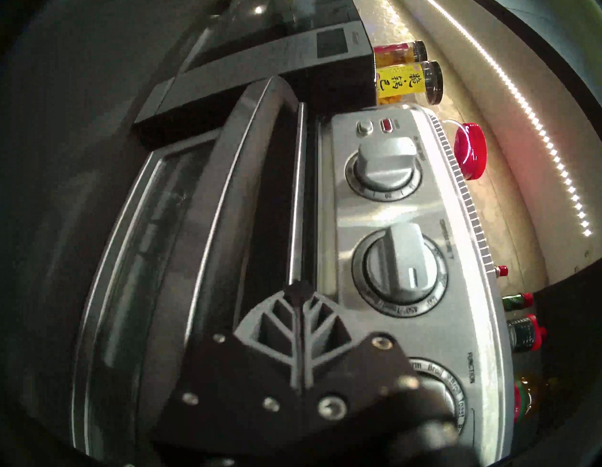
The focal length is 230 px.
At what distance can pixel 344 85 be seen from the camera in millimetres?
211

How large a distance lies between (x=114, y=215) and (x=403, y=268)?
0.307 meters

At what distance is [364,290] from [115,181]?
301 mm

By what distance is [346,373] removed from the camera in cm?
6.0

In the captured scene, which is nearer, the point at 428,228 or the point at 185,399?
the point at 185,399

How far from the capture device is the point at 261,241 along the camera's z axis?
0.404 ft

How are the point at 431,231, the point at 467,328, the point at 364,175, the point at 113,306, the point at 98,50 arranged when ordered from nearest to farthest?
the point at 467,328
the point at 431,231
the point at 364,175
the point at 113,306
the point at 98,50

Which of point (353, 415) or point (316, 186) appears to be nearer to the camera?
point (353, 415)

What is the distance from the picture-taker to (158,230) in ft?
0.666

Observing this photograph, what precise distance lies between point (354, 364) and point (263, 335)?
3.8 cm

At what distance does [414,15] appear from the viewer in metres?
0.855

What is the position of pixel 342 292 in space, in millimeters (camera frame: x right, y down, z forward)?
(22, 31, 121)

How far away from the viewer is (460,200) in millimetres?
128

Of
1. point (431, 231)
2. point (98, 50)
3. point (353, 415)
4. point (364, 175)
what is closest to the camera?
point (353, 415)

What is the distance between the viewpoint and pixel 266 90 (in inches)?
6.20

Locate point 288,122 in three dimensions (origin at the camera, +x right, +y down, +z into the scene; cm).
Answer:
(-0.9, -8.6, 17.3)

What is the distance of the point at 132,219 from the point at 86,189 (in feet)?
0.271

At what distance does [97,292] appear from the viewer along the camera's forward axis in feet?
0.554

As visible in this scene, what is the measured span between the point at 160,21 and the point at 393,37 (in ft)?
3.093

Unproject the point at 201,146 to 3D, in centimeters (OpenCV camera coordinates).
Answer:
(-10.3, -9.1, 23.0)

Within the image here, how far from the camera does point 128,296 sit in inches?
6.88

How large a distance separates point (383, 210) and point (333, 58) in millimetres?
159

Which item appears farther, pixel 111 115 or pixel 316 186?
pixel 111 115
